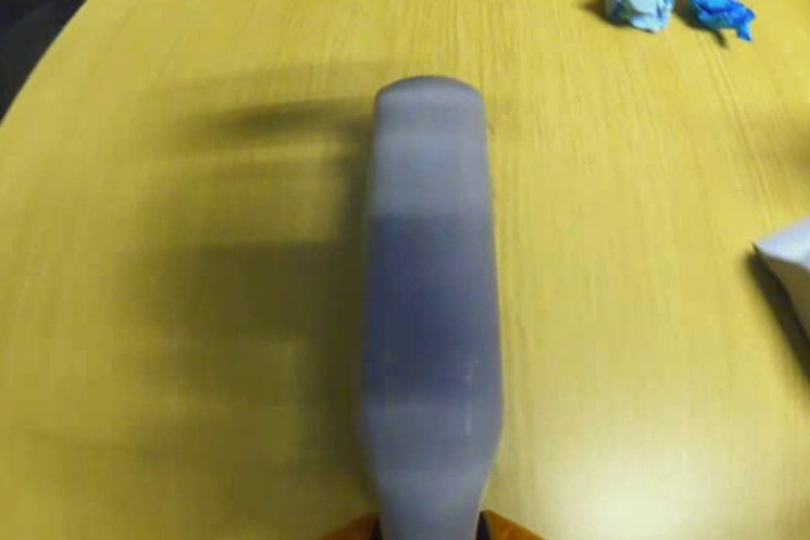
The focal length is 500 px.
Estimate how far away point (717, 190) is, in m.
0.19
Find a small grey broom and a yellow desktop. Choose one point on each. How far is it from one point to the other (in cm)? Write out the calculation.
Small grey broom: pixel (427, 304), depth ≈ 12.7 cm
Yellow desktop: pixel (154, 289), depth ≈ 17.4 cm
Offset in the image plane ≈ 10.8 cm
Depth offset = 17.4 − 12.7 = 4.7 cm
Distance = √(offset in the image plane² + depth offset²) = √(10.8² + 4.7²) = 11.8 cm
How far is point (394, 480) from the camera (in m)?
0.11
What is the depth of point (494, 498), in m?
0.16
